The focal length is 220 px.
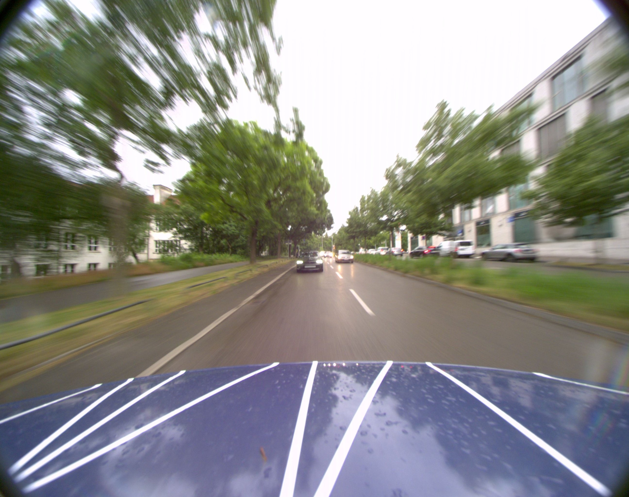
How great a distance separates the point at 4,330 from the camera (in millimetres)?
4667

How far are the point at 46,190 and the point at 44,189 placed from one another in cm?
50

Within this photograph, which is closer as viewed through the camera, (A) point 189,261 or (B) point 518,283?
(B) point 518,283

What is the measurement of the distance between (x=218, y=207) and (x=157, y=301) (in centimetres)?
1466

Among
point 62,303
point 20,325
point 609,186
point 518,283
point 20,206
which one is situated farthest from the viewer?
point 609,186

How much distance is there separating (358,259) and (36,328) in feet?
78.4

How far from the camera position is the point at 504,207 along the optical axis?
25383mm

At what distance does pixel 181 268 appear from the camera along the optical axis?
15.0 m

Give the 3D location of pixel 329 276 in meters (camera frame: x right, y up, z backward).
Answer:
(0.78, -1.48, -12.63)

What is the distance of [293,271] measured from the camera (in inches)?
657

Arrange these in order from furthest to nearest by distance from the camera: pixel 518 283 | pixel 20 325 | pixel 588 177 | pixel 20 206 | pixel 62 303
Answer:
pixel 588 177 → pixel 20 206 → pixel 62 303 → pixel 518 283 → pixel 20 325

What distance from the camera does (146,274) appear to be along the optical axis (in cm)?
1179

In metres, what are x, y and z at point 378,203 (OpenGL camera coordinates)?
(5.13, 3.81, -17.94)

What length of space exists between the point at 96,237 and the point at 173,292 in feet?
22.4

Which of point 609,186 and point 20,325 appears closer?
point 20,325

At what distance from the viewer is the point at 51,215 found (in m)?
8.20

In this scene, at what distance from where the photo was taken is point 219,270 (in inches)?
606

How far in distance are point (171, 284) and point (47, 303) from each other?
3765mm

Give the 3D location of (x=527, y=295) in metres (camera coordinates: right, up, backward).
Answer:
(4.96, -1.04, -5.16)

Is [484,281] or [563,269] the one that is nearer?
[484,281]

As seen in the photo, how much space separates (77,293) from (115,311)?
4.73 meters

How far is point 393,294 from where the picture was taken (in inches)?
303

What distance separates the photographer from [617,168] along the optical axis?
10.8m
